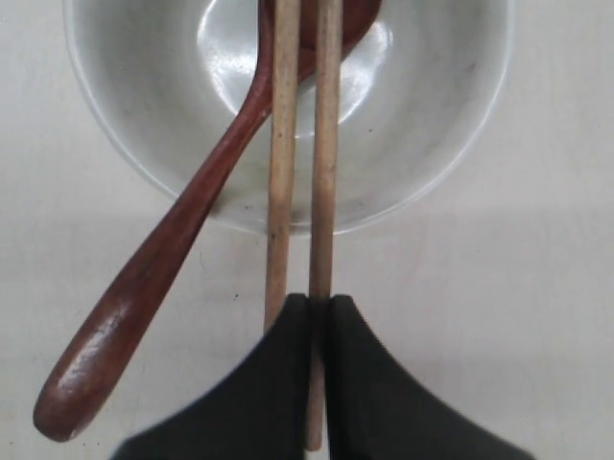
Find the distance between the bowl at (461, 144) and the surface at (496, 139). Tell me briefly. They're about 6.4 cm apart.
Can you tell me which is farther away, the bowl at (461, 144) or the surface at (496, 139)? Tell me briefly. The surface at (496, 139) is farther.
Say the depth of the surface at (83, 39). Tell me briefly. 13.2 cm, roughly.
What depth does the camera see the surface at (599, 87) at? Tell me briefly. Close to 19.9 cm.
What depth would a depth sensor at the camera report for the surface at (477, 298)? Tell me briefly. It's 20.8 cm away.
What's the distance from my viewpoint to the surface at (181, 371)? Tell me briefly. I'd say 20.4 cm.
